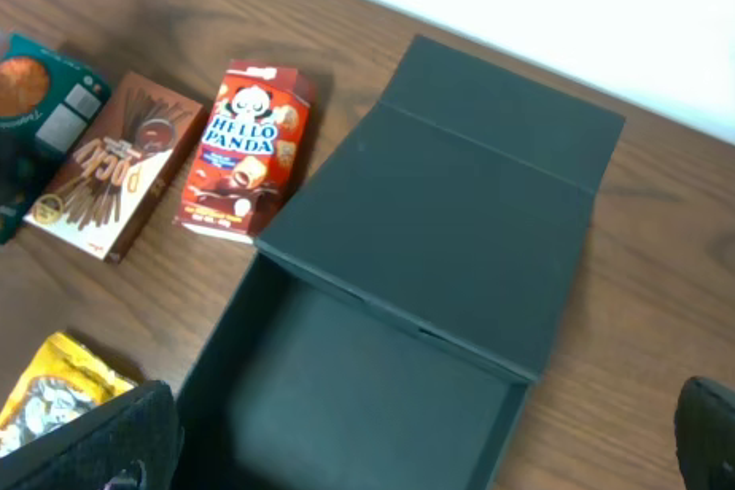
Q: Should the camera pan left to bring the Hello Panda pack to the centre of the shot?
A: yes
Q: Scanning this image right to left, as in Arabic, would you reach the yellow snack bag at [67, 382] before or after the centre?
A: after
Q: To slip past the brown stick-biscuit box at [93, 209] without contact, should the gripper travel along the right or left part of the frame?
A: right
